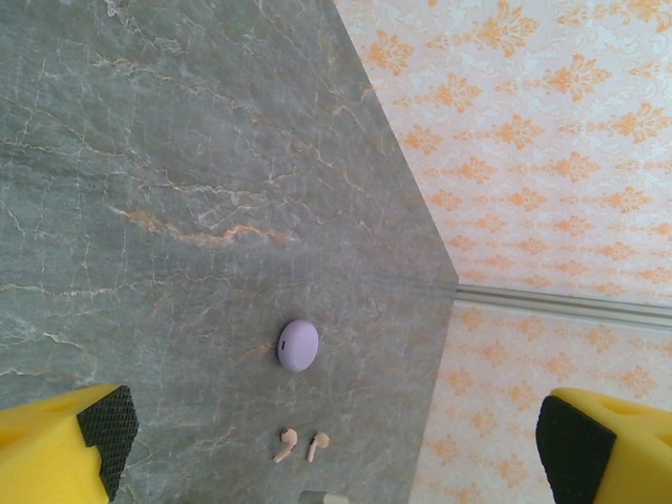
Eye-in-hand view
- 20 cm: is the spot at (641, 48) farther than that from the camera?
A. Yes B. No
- A.
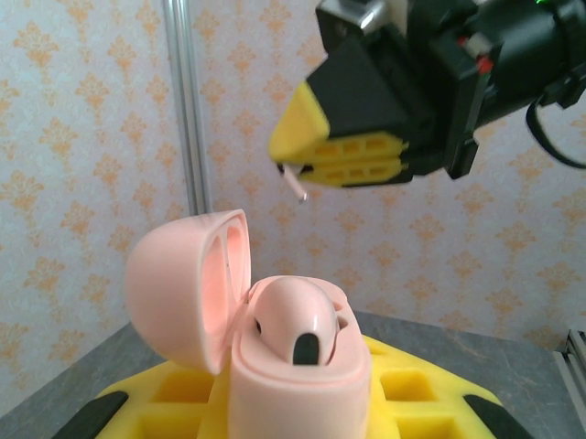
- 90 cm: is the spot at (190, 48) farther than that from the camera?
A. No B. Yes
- A.
